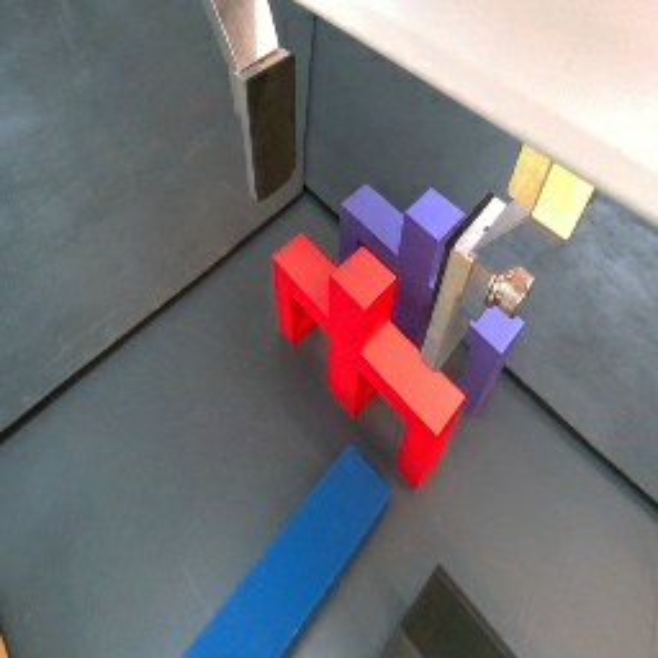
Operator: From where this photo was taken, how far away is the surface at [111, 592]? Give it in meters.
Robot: 0.26
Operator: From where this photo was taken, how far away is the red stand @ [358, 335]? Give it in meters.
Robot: 0.26
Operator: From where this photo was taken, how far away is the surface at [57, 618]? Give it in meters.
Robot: 0.25
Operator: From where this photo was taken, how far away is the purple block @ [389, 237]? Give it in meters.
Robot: 0.32
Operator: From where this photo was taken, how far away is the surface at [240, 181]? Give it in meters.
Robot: 0.40
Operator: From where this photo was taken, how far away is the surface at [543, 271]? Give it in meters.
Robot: 0.31
